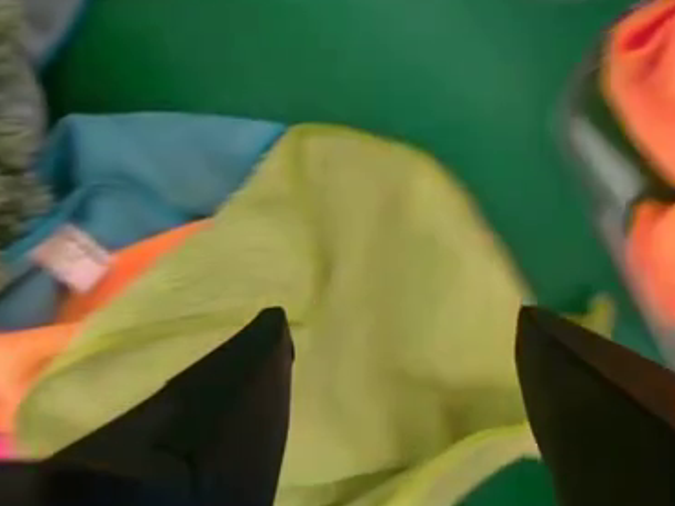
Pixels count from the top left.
Operator: Checking: how far is the surface at x=202, y=127 from my camera right now? Tell me briefly.
Robot: 11.0 in.
Operator: The surface at x=426, y=87: more than 5.7 in from the lens or not? (yes/no)
Robot: yes
Operator: Checking: how far is the surface at x=553, y=99 from my camera right now? Tell me briefly.
Robot: Estimated at 10.4 in.
Operator: Find the real distance, not the image one, between the surface at x=426, y=87 and the surface at x=553, y=99. Tell me briefly.
Robot: Roughly 2.2 in in a straight line.
Operator: If you measured straight from the surface at x=202, y=127 to the surface at x=48, y=195 with a ruler, what would you get? Tell me briefly.
Robot: That's roughly 2.9 in.
Operator: what's the real distance the surface at x=637, y=160 to the surface at x=435, y=88
Tell me briefly.
Robot: I'd say 3.8 in.
Operator: Quick sanity check: the surface at x=435, y=88 more than 22 in out from the camera? (yes/no)
Robot: no
Operator: Find the distance between the surface at x=48, y=195 and the camera. Tell me briefly.
Robot: Roughly 9.7 in.
